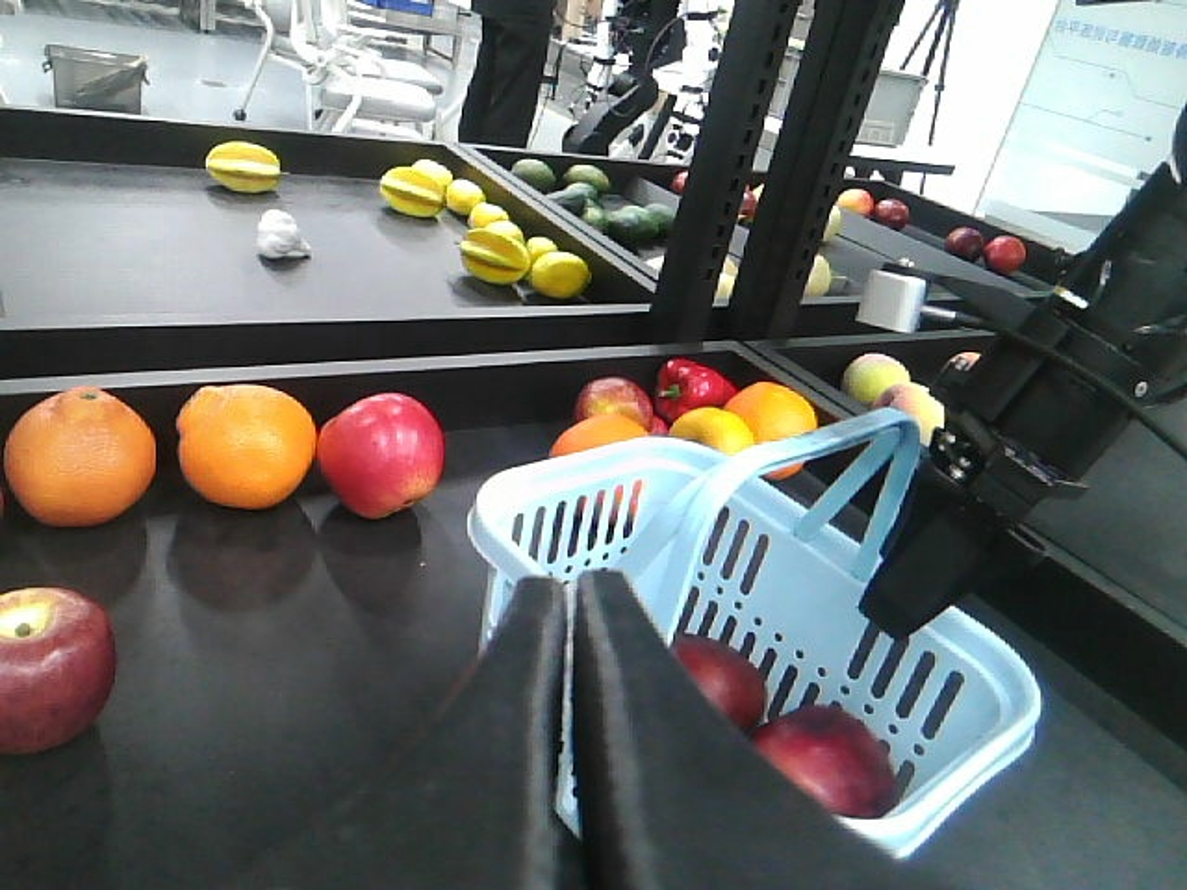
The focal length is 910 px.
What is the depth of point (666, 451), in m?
0.59
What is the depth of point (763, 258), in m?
1.07
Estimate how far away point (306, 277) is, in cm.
112.6
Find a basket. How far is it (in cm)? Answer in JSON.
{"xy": [739, 564], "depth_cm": 58.1}
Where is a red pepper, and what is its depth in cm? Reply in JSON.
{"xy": [687, 384], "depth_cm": 94.0}
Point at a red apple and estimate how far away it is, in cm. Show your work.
Location: (56, 631)
Edge pixels: (58, 588), (58, 744)
Size in the image = 744 − 588 = 156 px
True size ≈ 7.8 cm
Distance from the camera = focal length × true size / size in the image = 910 × 7.8 / 156 = 45.5 cm
